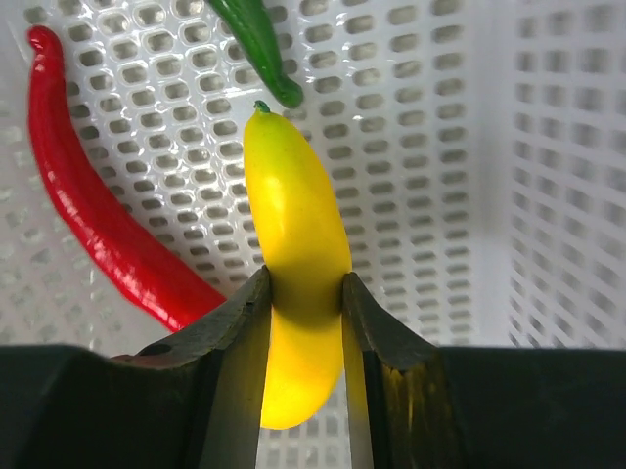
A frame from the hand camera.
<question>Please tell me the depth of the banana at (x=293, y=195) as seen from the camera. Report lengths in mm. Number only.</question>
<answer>125</answer>
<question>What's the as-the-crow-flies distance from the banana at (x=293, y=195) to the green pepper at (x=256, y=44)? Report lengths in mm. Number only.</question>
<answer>60</answer>
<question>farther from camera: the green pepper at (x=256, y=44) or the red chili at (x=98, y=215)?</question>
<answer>red chili</answer>
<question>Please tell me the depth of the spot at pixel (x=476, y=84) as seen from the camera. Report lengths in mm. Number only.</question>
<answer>151</answer>
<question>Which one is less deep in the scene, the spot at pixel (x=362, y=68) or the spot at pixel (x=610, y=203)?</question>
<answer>spot at pixel (x=610, y=203)</answer>
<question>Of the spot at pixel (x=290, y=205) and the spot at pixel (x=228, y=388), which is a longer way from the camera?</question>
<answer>spot at pixel (x=290, y=205)</answer>
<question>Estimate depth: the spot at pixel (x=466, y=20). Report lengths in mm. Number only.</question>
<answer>142</answer>
